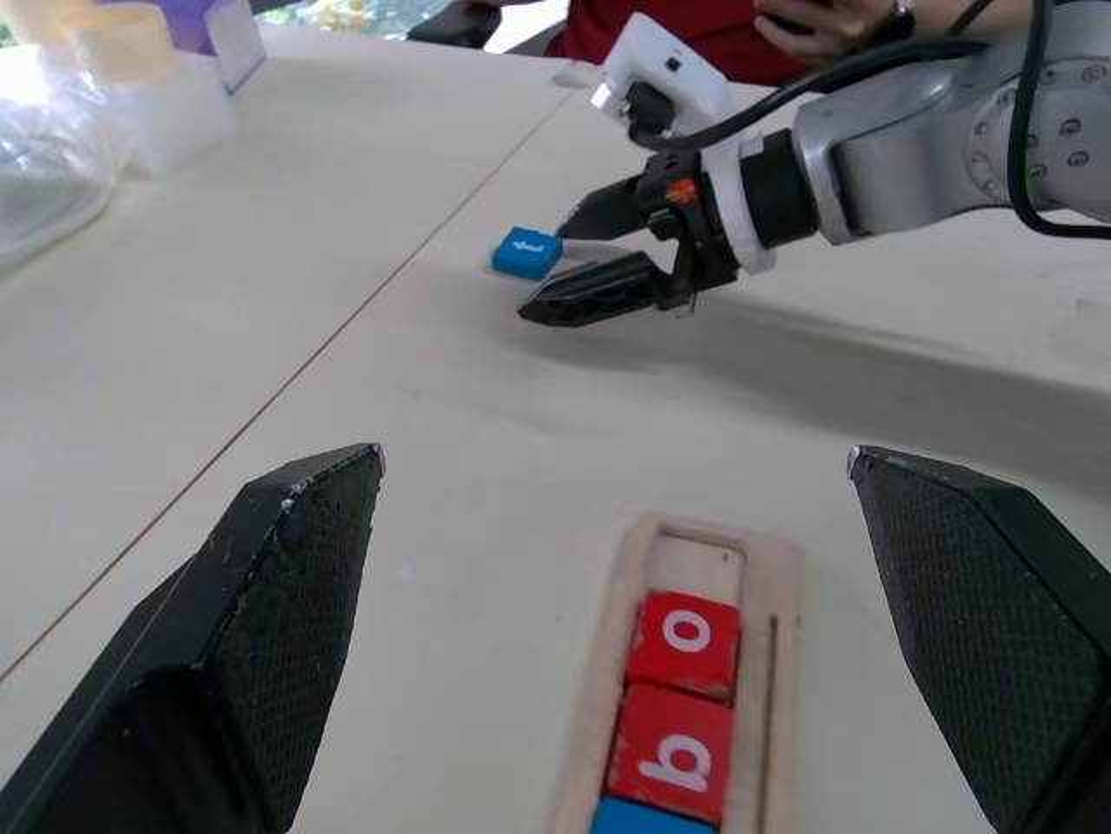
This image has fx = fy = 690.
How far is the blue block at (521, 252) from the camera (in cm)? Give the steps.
True size: about 3.1 cm
Edge pixels: (501, 247), (556, 262)
Apparent size = sqrt((556 - 501)^2 + (262 - 247)^2) = 57 px
Distance from the camera = focal length * true size / apparent size = 690 * 3.1 / 57 = 37.5 cm
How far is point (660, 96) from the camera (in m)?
0.299
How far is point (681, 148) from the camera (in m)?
0.292
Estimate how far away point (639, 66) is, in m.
0.289
